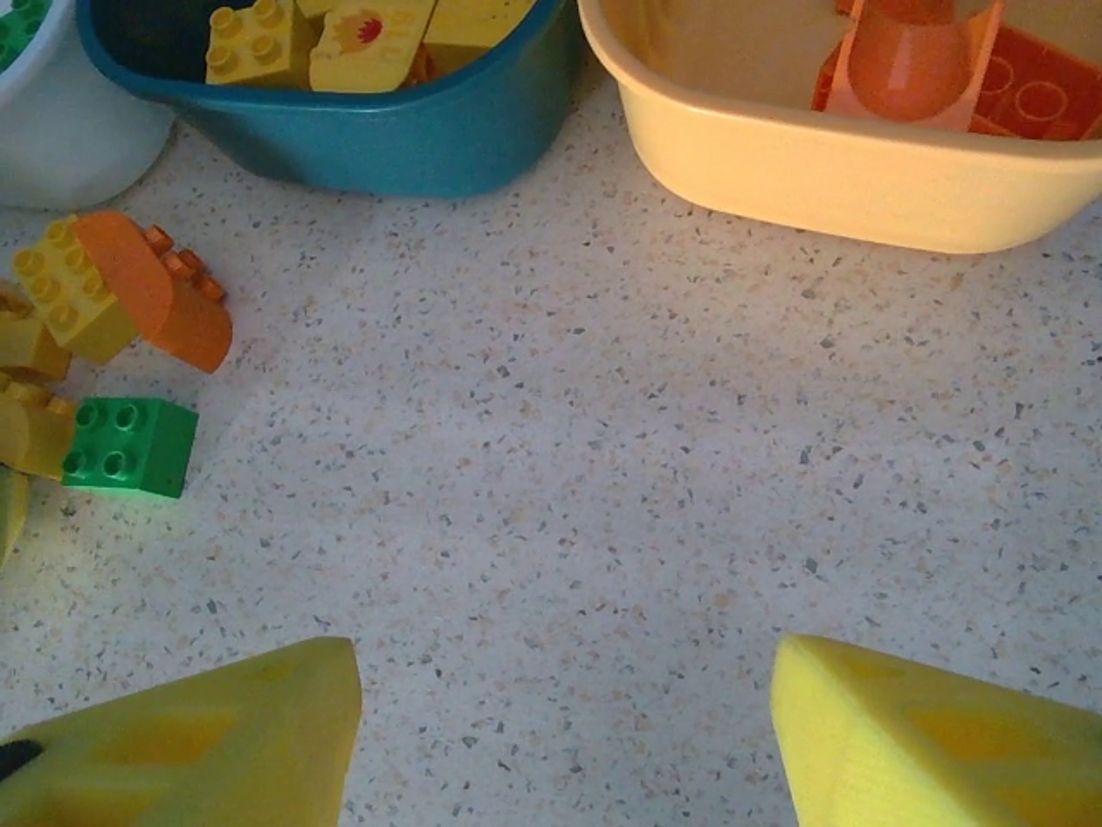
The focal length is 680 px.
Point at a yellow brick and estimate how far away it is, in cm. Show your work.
Location: (86, 319)
Endpoints: (41, 241), (109, 361)
Size in pixels = √((109 - 41)² + (361 - 241)²) = 138 px
Physical size ≈ 5.2 cm
Depth = focal length · physical size / size in pixels = 680 · 5.2 / 138 = 25.6 cm
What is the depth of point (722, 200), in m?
0.209
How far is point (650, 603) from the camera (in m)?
0.196
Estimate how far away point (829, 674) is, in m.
0.076
